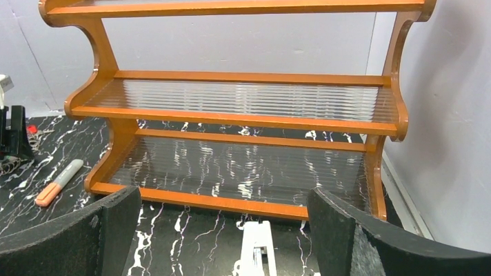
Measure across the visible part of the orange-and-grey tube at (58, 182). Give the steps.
Real size ≈ 11.4 cm
Edges: (39, 205), (78, 159)
Size in pixels = sqrt((78 - 39)^2 + (205 - 159)^2) = 60 px
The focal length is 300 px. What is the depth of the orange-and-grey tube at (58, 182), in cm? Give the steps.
Depth = focal length * real size / size in pixels = 300 * 11.4 / 60 = 57.0 cm
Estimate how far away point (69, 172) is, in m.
0.582
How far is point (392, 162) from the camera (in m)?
0.568
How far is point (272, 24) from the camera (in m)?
0.644
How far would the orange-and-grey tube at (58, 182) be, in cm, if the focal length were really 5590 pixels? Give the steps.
Depth = focal length * real size / size in pixels = 5590 * 11.4 / 60 = 1062.1 cm
